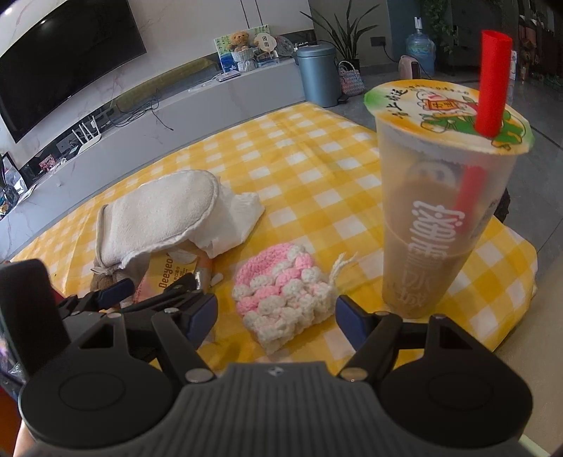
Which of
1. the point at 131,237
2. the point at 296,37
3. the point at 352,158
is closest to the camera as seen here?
the point at 131,237

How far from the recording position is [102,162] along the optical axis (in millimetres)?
1385

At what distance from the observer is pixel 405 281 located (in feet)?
0.533

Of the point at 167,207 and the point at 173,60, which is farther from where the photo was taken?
the point at 173,60

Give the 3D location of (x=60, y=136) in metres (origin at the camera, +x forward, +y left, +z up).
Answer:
(1.321, 1.572, 0.720)

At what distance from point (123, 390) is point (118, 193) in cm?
53.4

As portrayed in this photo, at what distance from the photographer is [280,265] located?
0.233 meters

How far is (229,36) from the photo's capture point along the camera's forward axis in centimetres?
135.3

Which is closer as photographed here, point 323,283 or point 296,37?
point 323,283

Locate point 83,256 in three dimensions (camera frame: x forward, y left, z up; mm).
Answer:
(360, 328, -34)

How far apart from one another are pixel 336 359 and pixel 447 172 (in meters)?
0.167

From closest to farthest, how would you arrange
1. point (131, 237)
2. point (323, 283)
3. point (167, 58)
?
point (323, 283), point (131, 237), point (167, 58)

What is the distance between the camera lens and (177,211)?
237 mm

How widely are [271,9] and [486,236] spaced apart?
1.912 metres

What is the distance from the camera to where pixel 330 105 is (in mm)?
1487

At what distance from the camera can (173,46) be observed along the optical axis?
1286 mm

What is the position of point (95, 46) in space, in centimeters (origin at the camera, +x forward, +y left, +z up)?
(99.4, 111.3, 116.2)

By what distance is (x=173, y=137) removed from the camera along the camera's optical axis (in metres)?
1.487

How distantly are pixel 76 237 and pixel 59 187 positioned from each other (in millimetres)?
1490

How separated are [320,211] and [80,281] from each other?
37.4 cm

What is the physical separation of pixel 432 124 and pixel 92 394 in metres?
0.139

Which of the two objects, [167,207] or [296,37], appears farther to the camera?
[296,37]

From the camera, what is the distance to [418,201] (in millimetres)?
110
